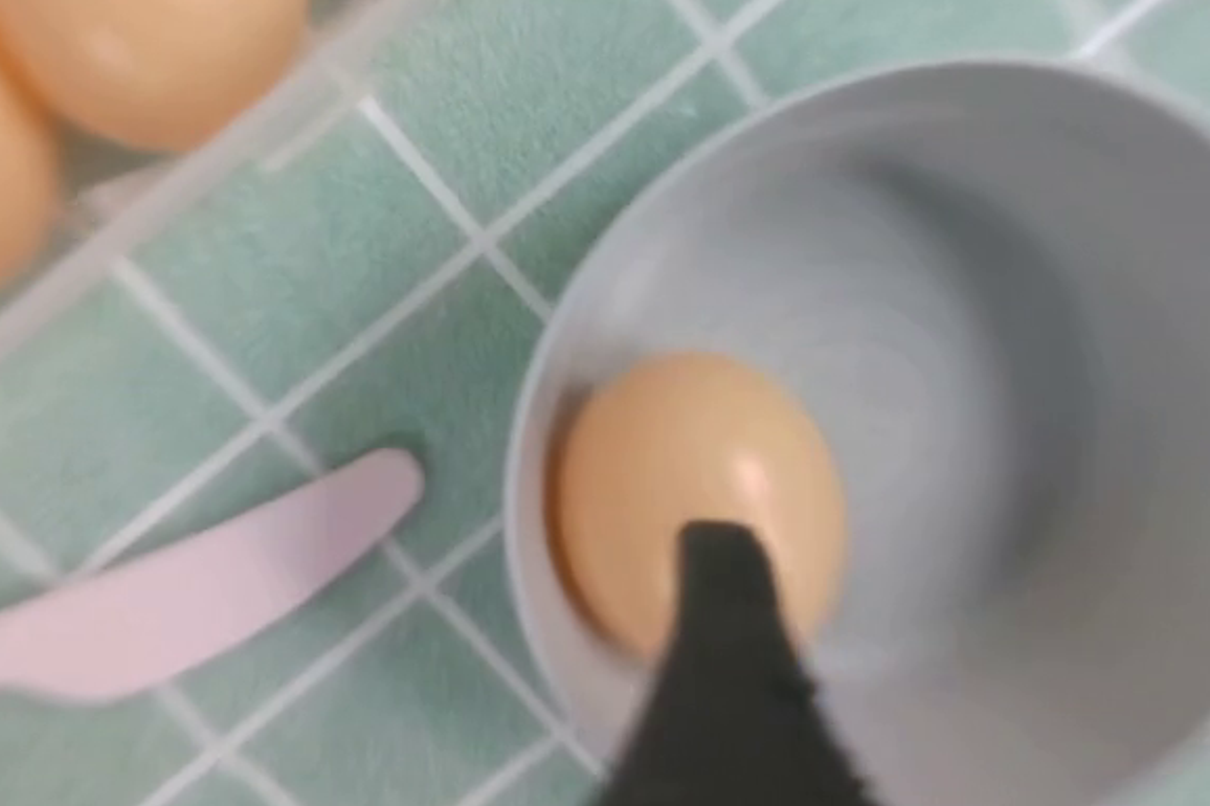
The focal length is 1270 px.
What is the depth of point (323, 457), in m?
0.225
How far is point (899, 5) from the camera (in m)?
0.212
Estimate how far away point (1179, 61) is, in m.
0.216
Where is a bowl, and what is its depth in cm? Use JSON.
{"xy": [974, 256], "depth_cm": 21.6}
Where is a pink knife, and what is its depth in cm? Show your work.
Pixel: (124, 631)
Opposite edges: (142, 557), (187, 668)
Apparent size = √((187 − 142)² + (668 − 557)²) = 120 px
True size ≈ 2.2 cm
Depth = focal length × true size ÷ apparent size = 1270 × 2.2 ÷ 120 = 23.3 cm
